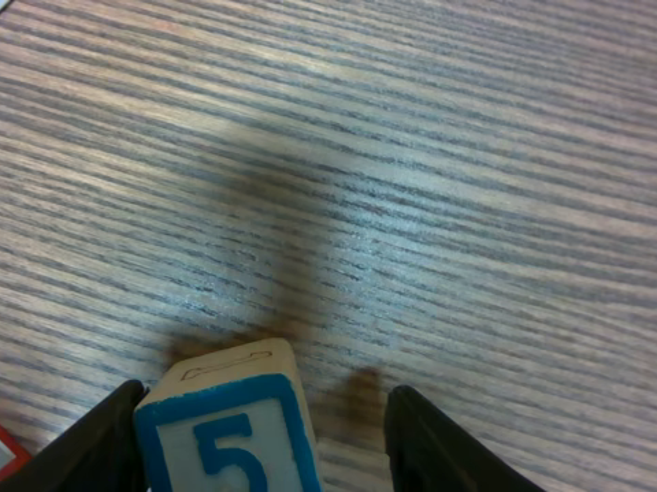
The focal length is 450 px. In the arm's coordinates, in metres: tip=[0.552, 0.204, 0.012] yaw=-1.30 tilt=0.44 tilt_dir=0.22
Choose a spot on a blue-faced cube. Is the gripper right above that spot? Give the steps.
Blue-faced cube: at (221, 418)
Spot straight below the gripper: (278, 406)
Offset right in the picture ≈ -0.010 m
Offset up in the picture ≈ 0.005 m (as if seen from straight overhead; perspective puts the point's pixel below the landing spot)
Picture right, in the arm's axes = (cos(yaw), sin(yaw)) = (cos(-1.30), sin(-1.30)) = (0.267, -0.964)
Picture up, in the arm's axes = (-sin(yaw), cos(yaw)) = (0.964, 0.267)
Move = offset right × picture right + offset up × picture up = -0.010 × (0.267, -0.964) + 0.005 × (0.964, 0.267) = (0.002, 0.011) m
New position = tip + move = (0.552, 0.204) + (0.002, 0.011) = (0.554, 0.215) m
Distance to move = √(0.002² + 0.011²) = 0.011 m
Lined up (within 0.02 m)? 0.011 < 0.02, so yes
